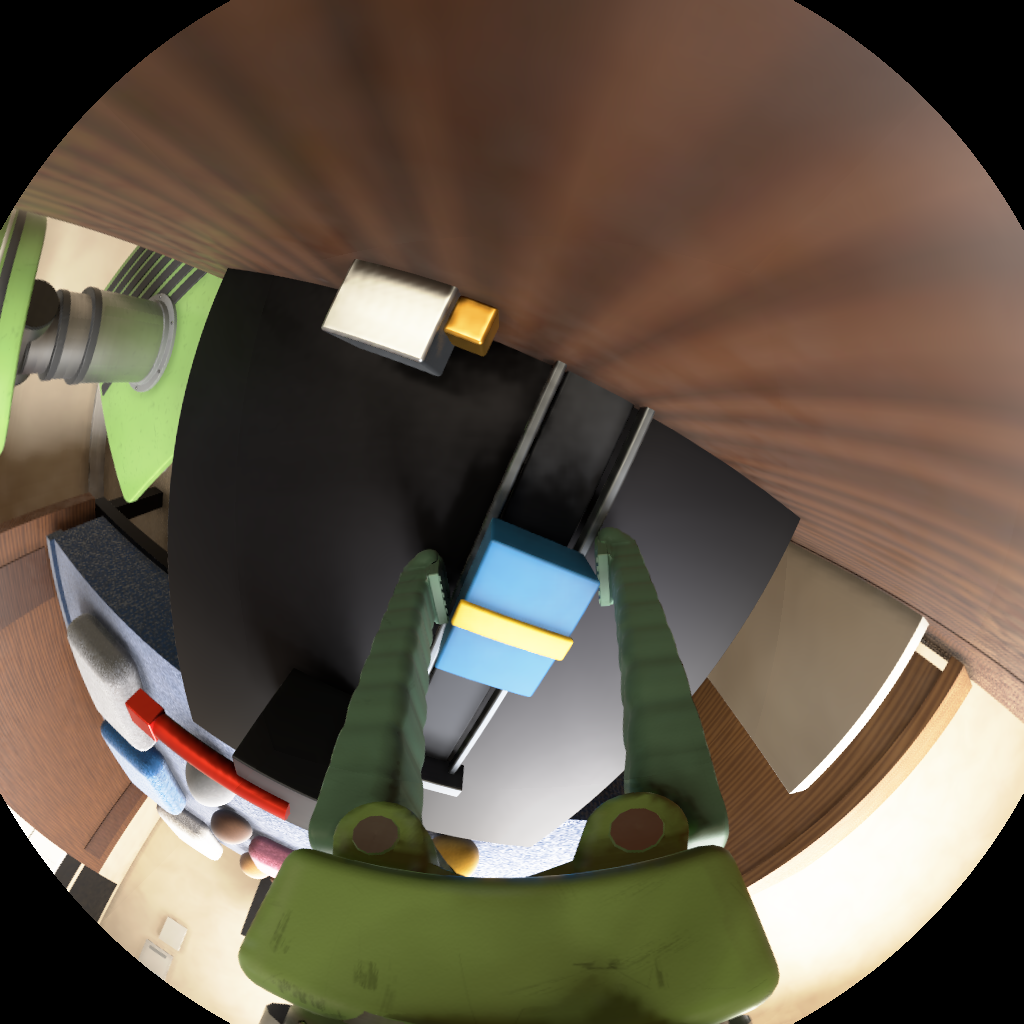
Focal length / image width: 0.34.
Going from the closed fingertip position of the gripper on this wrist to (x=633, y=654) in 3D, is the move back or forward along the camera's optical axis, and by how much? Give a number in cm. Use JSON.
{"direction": "back", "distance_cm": 13.2}

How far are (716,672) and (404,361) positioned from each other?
28.37 inches

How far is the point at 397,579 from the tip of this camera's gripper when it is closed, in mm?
93

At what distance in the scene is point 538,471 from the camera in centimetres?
22.5

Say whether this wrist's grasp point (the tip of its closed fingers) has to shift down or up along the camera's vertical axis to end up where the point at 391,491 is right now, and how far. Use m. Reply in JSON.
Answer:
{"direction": "up", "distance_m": 0.053}

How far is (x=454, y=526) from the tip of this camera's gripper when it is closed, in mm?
54

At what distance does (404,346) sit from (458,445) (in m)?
0.095

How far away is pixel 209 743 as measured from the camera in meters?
0.535

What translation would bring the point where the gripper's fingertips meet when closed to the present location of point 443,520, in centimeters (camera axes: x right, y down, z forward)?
(-5.3, -3.3, 0.8)

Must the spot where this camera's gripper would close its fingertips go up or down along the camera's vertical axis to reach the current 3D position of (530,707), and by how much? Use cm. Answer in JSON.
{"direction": "down", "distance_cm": 13.9}

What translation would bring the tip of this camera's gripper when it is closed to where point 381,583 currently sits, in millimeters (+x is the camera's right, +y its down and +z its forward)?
(-104, 15, 19)

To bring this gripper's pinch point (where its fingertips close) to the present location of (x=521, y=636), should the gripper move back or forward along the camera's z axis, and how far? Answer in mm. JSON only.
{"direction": "back", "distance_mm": 47}

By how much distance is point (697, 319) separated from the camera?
75 mm

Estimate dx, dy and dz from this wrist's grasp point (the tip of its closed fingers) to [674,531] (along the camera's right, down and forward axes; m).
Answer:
(0.117, -0.024, 0.016)

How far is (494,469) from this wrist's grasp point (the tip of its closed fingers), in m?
0.069

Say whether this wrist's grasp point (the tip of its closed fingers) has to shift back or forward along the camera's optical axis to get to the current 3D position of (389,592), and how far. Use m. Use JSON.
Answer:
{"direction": "forward", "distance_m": 0.021}

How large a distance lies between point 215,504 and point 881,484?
1.393 feet

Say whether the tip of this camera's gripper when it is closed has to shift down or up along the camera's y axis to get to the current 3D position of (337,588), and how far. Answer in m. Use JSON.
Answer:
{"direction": "down", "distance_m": 0.022}

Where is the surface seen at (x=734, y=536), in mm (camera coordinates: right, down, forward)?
(184, 20, 250)

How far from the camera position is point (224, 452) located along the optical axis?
0.219m
